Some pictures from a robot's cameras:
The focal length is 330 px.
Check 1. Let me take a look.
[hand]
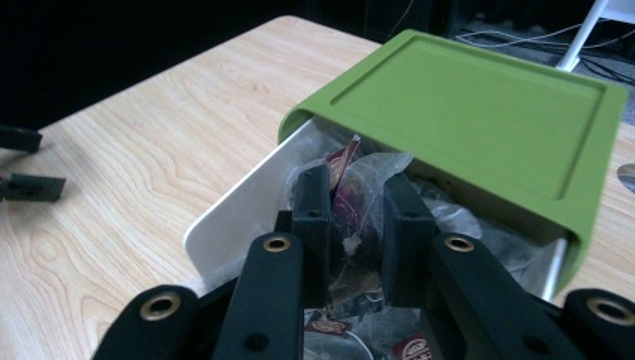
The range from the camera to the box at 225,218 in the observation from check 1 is 16.0 centimeters.
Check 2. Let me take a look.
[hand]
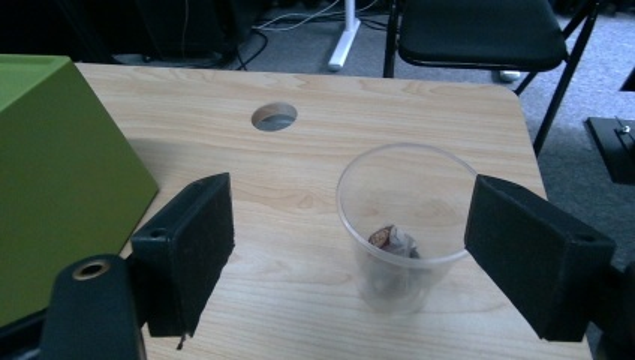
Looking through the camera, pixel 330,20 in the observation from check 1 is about 149.1 centimeters away.
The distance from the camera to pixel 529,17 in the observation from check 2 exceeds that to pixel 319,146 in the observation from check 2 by 49.2 centimeters.
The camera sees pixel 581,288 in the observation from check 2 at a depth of 6.5 centimeters.
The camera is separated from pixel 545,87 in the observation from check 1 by 19.0 centimeters.
